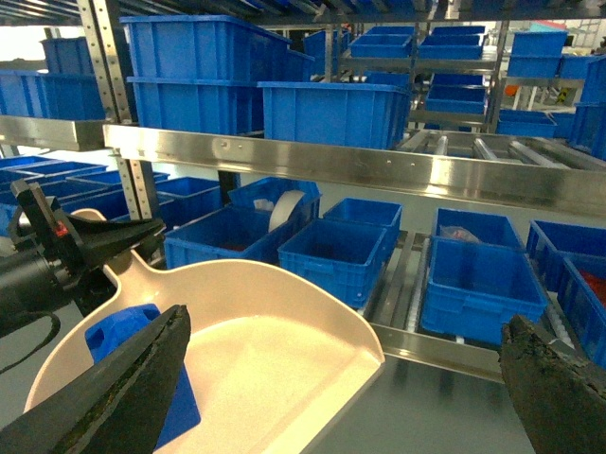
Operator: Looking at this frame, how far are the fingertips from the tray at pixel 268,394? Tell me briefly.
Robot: Approximately 20.9 cm.
